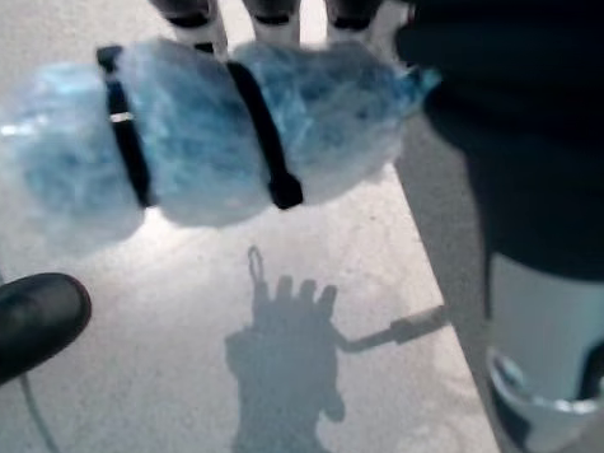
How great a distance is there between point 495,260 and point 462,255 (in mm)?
377

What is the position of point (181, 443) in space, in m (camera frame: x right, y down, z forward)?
(-0.104, 0.187, 0.342)

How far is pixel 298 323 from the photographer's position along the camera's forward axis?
384 millimetres

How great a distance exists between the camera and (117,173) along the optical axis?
9.1 centimetres

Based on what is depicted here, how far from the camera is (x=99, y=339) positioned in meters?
0.362

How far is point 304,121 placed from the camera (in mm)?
85

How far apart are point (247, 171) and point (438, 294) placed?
366 millimetres

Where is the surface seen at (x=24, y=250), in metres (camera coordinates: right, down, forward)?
(-0.249, 0.022, 0.376)

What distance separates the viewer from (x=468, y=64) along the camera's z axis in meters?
0.060

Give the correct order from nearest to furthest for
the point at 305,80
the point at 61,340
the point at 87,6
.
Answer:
the point at 305,80
the point at 61,340
the point at 87,6

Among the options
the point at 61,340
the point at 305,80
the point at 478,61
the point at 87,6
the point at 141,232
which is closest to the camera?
the point at 478,61

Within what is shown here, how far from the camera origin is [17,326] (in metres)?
0.336

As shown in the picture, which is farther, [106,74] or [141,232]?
[141,232]

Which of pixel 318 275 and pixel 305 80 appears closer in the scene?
pixel 305 80

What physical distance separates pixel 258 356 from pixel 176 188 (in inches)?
12.08

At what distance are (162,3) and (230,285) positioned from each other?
306 mm

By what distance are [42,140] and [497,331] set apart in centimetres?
10.3

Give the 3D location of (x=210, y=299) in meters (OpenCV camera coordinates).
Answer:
(-0.087, 0.070, 0.382)

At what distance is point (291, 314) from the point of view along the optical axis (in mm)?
386

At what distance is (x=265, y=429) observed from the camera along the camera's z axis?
353 mm

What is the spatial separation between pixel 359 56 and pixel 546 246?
0.181 ft

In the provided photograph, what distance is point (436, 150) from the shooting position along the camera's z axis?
0.461 metres
